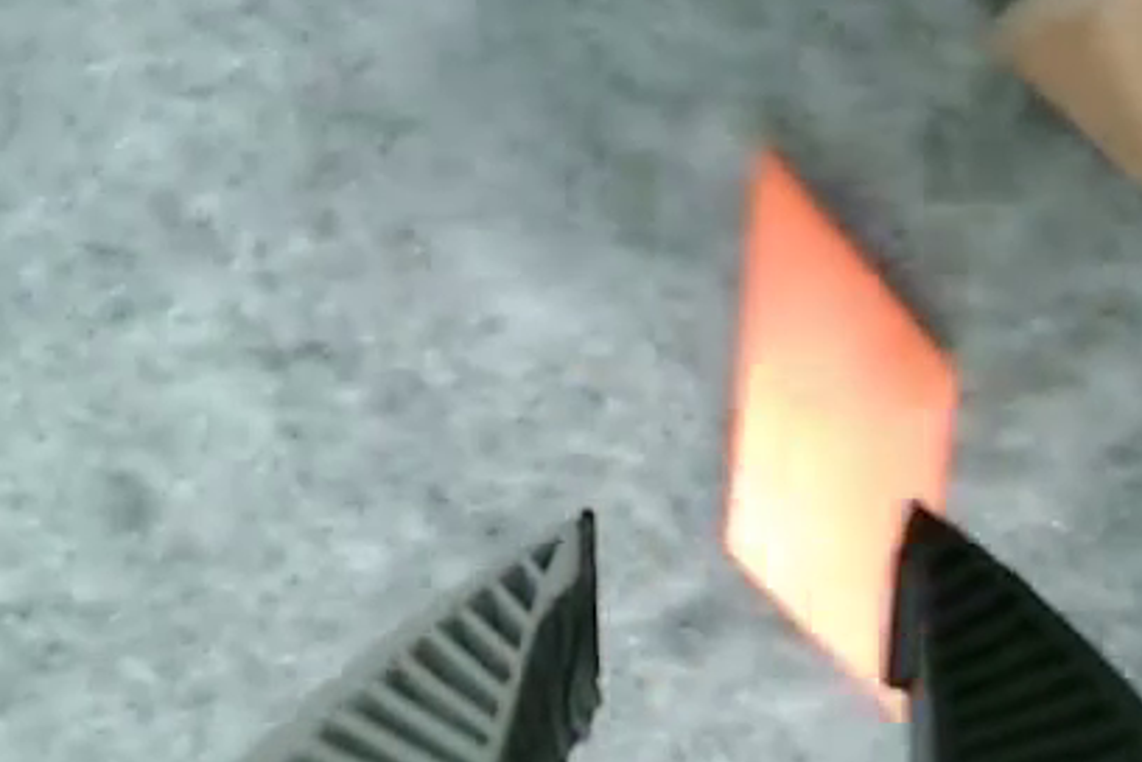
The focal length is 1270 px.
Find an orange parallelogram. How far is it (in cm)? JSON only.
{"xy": [841, 379], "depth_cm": 15.2}
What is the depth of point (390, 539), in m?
0.163
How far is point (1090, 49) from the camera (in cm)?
12.7
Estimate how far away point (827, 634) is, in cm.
16.7
